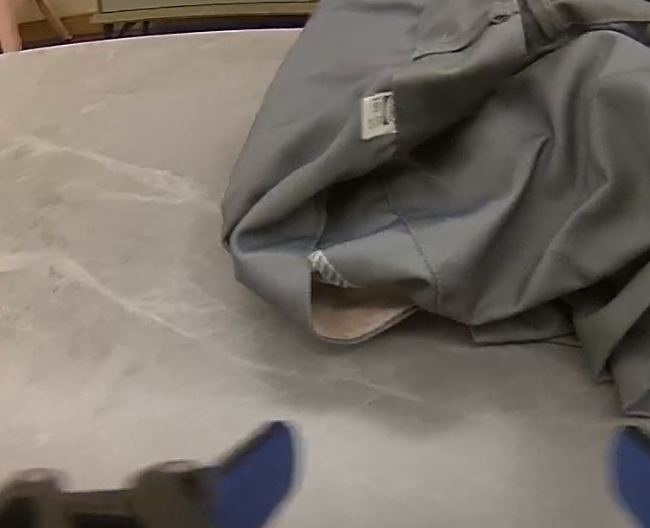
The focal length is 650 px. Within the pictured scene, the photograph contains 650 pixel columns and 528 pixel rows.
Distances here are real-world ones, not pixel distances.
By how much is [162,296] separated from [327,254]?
0.340 ft

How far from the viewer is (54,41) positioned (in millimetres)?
1976

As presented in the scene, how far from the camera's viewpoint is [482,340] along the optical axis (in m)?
0.262

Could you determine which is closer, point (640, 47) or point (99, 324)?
point (640, 47)

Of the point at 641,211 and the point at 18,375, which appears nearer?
the point at 641,211

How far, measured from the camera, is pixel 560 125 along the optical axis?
23.0cm

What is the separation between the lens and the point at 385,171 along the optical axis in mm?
266

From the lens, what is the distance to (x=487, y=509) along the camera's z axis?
206 mm

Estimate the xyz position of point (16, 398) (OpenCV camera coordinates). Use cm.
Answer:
(-14.0, 5.7, 26.1)

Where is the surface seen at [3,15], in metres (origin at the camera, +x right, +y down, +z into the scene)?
(-1.001, -0.739, 1.681)

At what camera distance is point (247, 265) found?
0.819 ft

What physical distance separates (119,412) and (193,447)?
38 millimetres

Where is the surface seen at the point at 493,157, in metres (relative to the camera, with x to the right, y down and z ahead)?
(0.065, -0.042, 0.247)

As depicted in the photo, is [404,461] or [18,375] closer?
[404,461]

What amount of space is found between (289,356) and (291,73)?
14.2 centimetres

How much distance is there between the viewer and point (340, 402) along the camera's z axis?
249mm

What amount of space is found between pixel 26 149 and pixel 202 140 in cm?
14.3

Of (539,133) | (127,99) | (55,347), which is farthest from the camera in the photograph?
(127,99)

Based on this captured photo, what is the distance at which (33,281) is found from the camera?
1.057 ft

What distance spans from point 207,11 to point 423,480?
1576mm

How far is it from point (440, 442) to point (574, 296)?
0.080 meters

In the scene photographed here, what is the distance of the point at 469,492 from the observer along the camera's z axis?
0.696 feet

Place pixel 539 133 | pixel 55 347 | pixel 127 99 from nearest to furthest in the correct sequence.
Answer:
1. pixel 539 133
2. pixel 55 347
3. pixel 127 99
